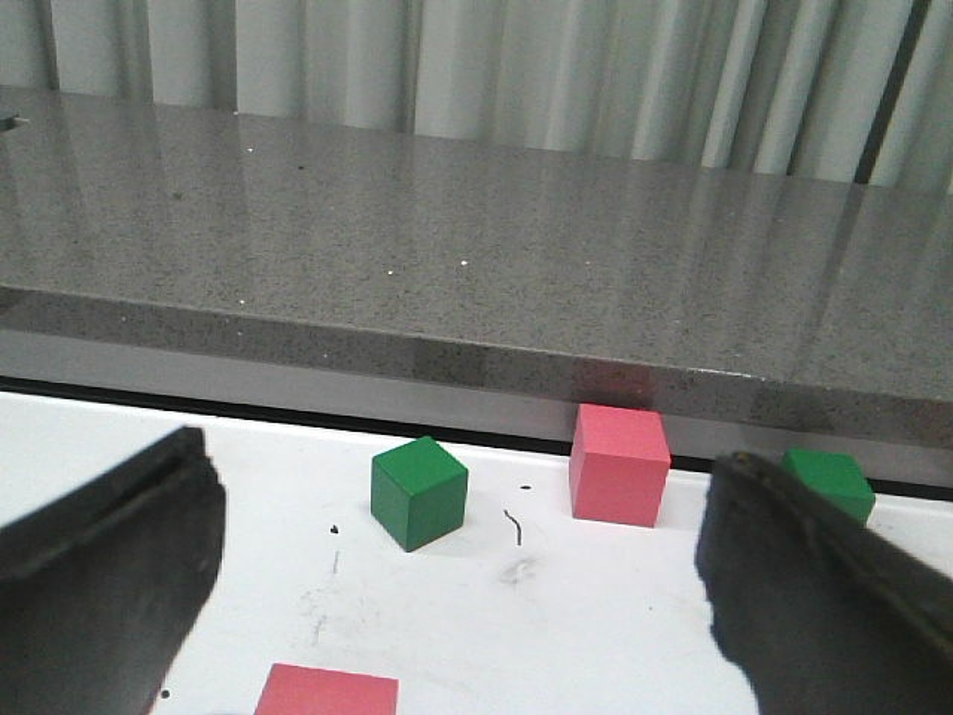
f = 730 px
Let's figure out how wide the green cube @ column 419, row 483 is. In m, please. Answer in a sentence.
The green cube @ column 419, row 483 has a width of 0.075 m.
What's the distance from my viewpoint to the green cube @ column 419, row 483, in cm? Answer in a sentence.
The green cube @ column 419, row 483 appears at a camera distance of 47.5 cm.
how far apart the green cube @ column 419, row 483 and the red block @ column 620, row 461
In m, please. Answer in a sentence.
The distance of the green cube @ column 419, row 483 from the red block @ column 620, row 461 is about 0.140 m.
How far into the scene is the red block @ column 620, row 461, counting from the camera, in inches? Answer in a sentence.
In camera coordinates, the red block @ column 620, row 461 has a depth of 19.8 in.
